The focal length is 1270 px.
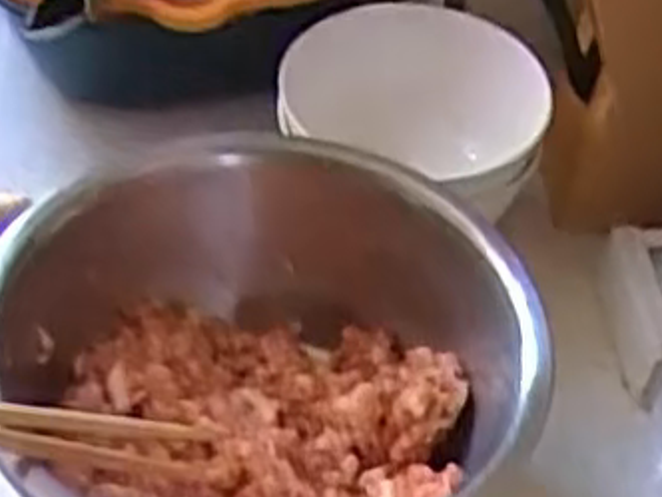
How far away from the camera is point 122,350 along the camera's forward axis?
0.580 m

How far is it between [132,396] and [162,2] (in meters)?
0.207

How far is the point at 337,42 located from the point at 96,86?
0.143m

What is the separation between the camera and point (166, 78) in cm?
68.2

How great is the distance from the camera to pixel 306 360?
1.959 feet

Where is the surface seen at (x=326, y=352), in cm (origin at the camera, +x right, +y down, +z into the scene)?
(-0.2, 5.1, 62.3)

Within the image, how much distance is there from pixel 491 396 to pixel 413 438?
0.044 meters

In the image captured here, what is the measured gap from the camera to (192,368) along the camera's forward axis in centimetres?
58.7

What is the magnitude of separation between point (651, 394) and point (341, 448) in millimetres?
156

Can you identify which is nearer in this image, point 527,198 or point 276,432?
point 276,432

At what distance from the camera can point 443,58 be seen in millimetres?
661

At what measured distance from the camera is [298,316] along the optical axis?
0.626 m

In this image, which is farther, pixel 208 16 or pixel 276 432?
pixel 208 16

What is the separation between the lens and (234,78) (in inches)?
26.23

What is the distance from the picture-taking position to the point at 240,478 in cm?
54.0

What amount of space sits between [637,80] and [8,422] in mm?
340

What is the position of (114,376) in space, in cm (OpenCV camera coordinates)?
(-9.2, 5.5, 55.0)

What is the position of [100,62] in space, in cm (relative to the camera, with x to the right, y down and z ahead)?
(-12.0, -9.7, 68.1)

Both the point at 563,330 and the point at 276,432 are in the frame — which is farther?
the point at 563,330

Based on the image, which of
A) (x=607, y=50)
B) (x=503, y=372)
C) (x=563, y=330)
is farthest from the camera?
(x=563, y=330)

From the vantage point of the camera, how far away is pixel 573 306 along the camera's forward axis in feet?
2.157

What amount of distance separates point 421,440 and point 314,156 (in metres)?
0.135

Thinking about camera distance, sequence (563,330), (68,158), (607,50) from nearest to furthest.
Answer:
(607,50) → (563,330) → (68,158)
